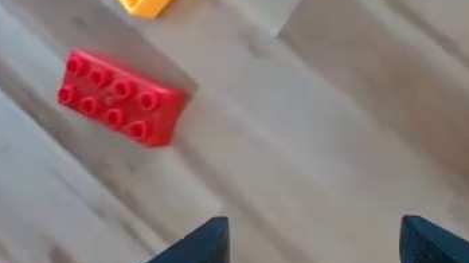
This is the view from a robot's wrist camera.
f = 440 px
<question>Relative to the red block located at (131, 103), is steering to the left a move toward or away from it?</question>
<answer>toward</answer>
<question>For the slowest grab of the red block located at (131, 103), should the gripper parked at the right or left edge of the picture be used?</question>
<answer>right</answer>
